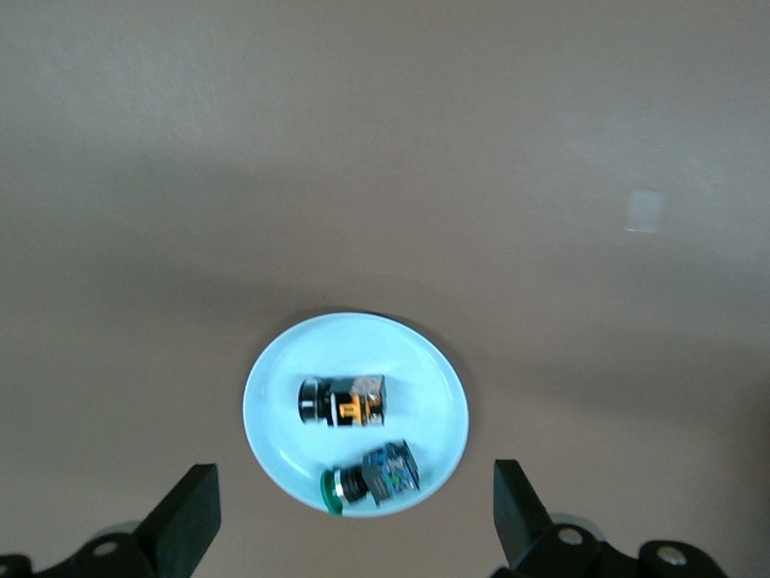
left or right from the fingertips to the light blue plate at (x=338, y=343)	left
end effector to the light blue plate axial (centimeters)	22.3
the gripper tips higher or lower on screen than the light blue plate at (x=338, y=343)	lower
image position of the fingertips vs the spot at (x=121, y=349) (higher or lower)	lower
